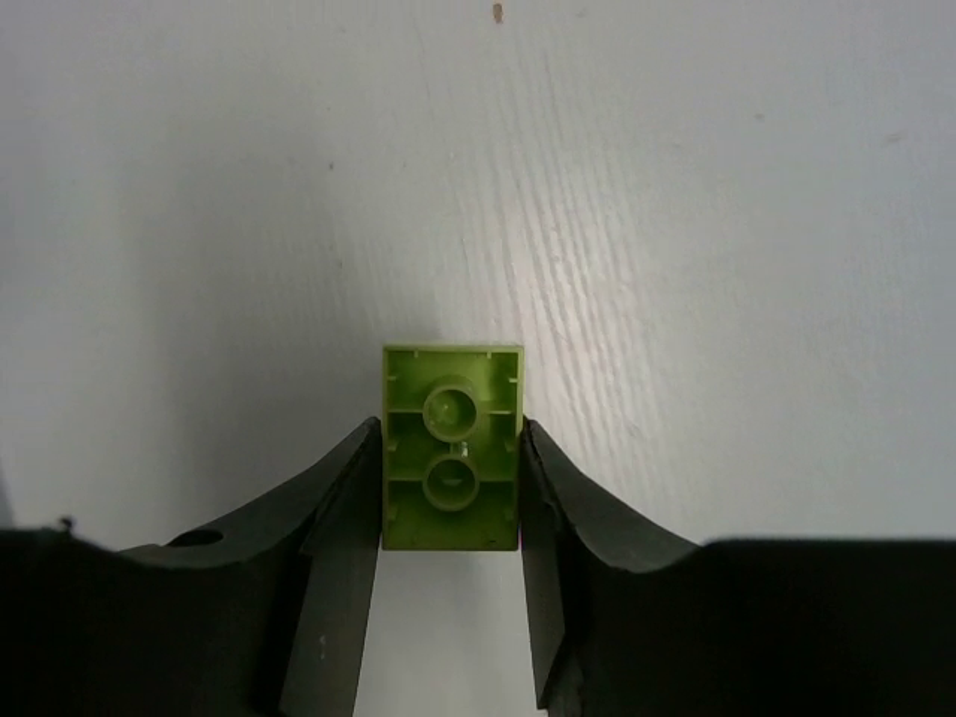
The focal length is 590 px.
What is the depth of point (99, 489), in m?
0.21
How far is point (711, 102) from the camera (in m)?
0.21
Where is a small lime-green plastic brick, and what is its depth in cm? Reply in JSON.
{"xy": [453, 414], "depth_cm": 13.6}
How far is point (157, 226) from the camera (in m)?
0.20
